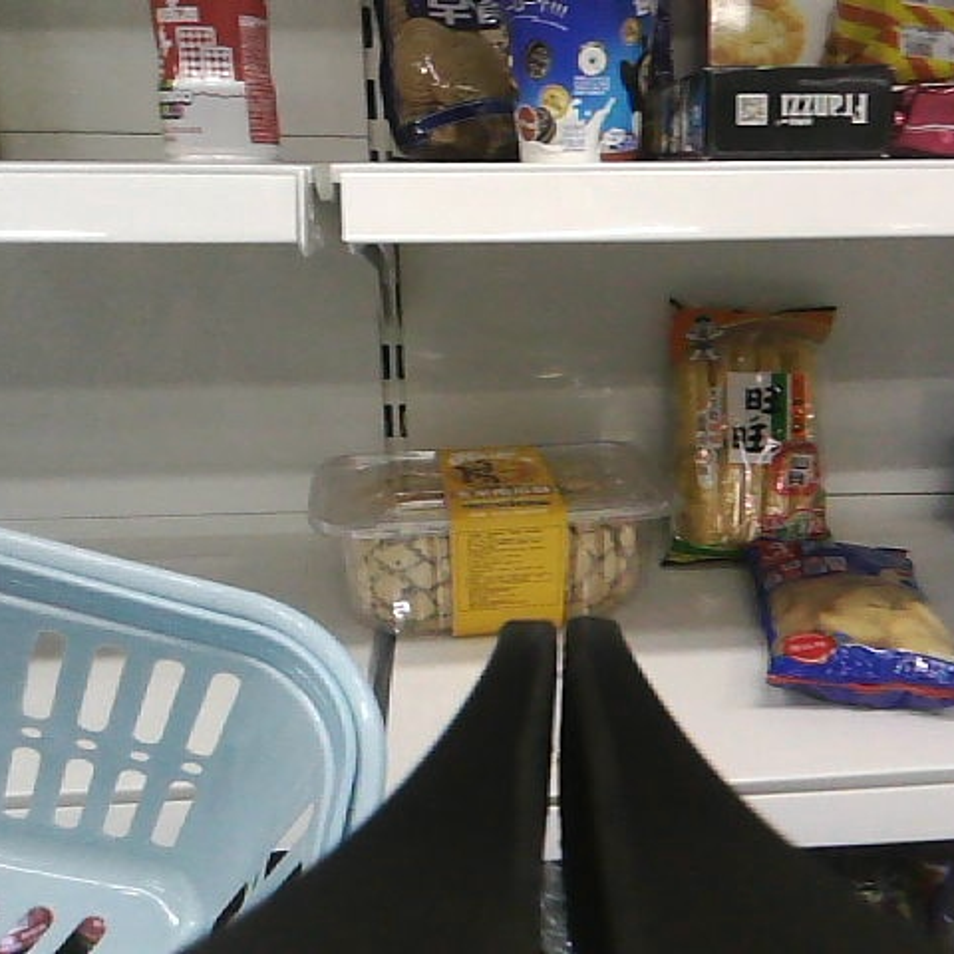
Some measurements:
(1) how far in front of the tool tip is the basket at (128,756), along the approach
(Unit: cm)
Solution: About 16 centimeters.
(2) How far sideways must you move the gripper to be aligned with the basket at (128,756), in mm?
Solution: From here, 134 millimeters left.
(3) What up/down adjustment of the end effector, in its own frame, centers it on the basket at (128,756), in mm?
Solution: The gripper should go 131 millimeters down.
